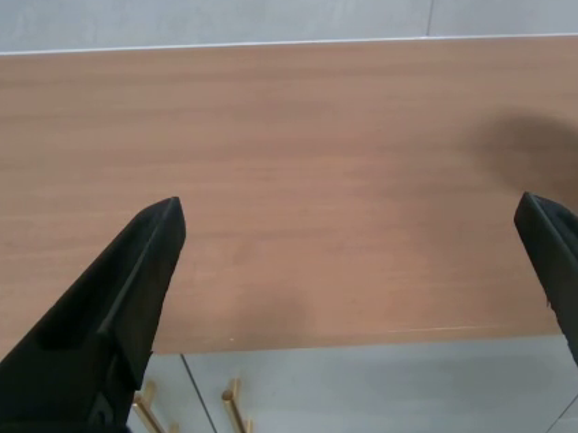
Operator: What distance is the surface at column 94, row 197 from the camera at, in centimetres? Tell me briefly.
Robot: Roughly 43.2 centimetres.
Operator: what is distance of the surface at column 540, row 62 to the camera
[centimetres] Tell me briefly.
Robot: Somewhere near 64.0 centimetres.
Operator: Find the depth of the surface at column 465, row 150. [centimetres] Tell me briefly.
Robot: It's about 47.7 centimetres away.
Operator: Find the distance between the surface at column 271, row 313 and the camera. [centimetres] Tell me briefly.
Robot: Somewhere near 32.1 centimetres.
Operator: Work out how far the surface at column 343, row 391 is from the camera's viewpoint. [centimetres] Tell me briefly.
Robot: Looks like 39.3 centimetres.
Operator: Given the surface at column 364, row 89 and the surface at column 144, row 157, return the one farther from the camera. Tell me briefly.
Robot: That's the surface at column 364, row 89.
